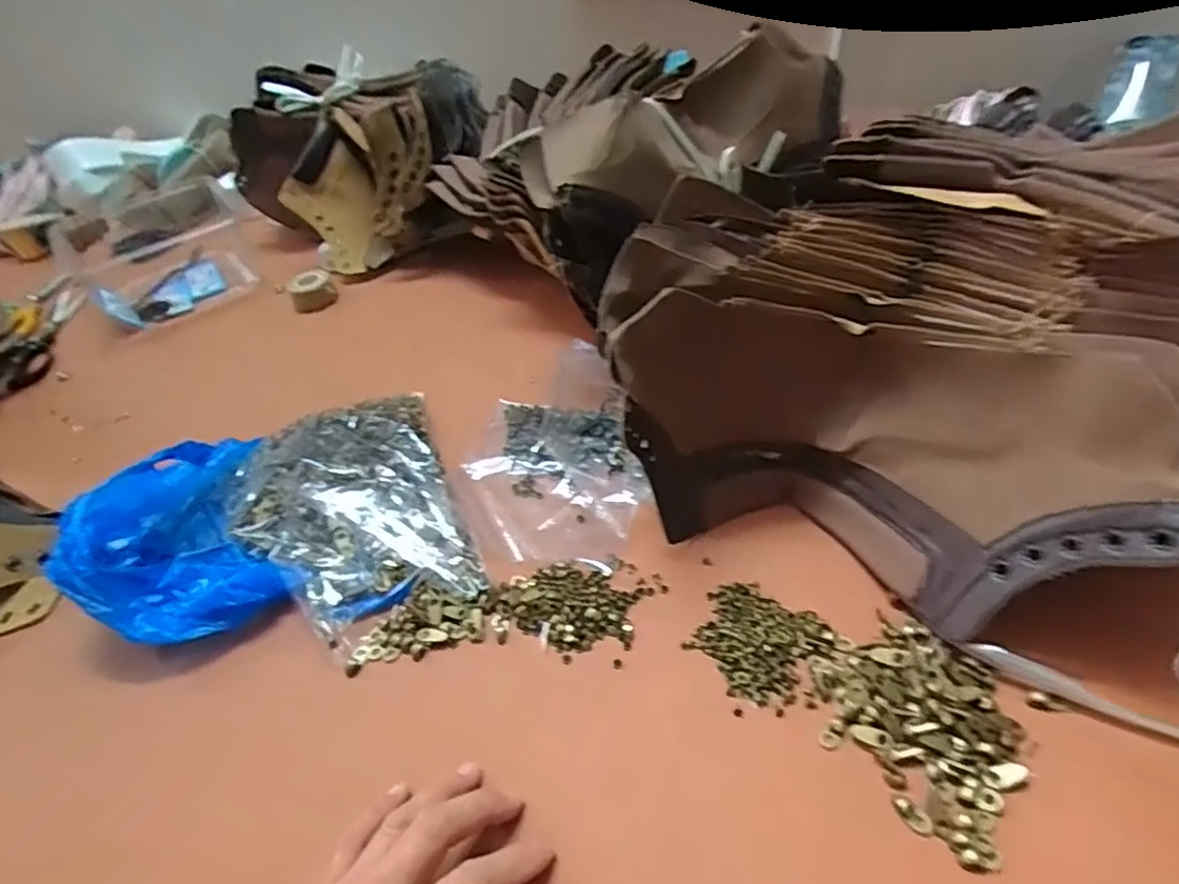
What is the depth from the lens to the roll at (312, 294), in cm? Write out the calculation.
Opposite edges: (290, 299), (335, 281)
Actual size across the line of sight ≈ 5.4 cm
Size in pixels = √((335 - 290)² + (299 - 281)²) = 48 px
Focal length ≈ 650 px
Distance = focal length × actual size / size in pixels = 650 × 5.4 / 48 = 73.1 cm
